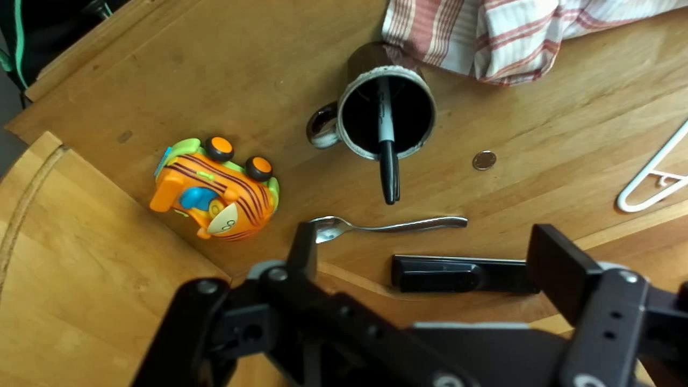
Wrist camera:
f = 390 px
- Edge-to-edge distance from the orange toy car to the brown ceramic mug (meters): 0.08
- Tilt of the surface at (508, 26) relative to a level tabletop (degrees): 25
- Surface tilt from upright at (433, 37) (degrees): 58
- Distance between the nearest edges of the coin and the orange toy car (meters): 0.21
